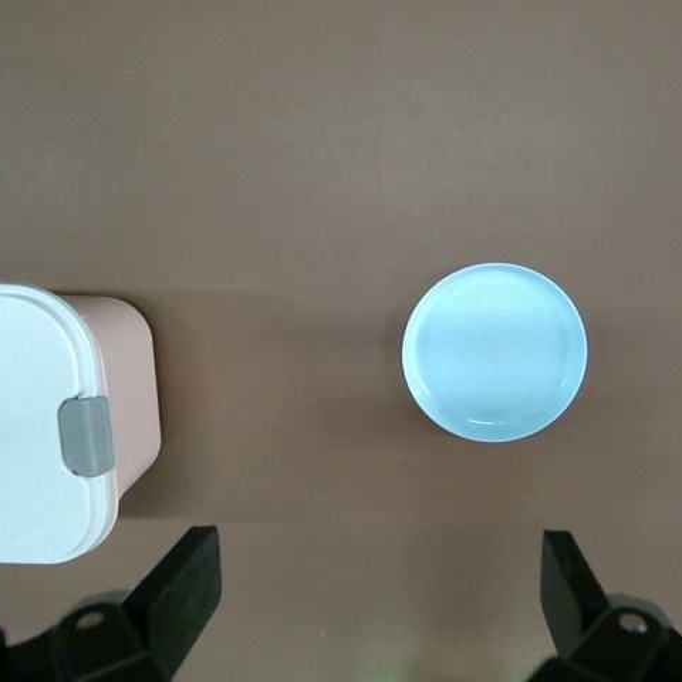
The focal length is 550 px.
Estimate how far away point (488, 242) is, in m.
0.547
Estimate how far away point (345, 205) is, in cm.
54.5
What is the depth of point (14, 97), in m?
0.537
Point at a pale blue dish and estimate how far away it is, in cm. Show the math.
Location: (493, 337)
Endpoints: (402, 352), (586, 352)
Span in the image = 586 − 402 = 184 px
Actual span ≈ 18.3 cm
Depth = focal length × actual span / span in the image = 550 × 18.3 / 184 = 54.7 cm
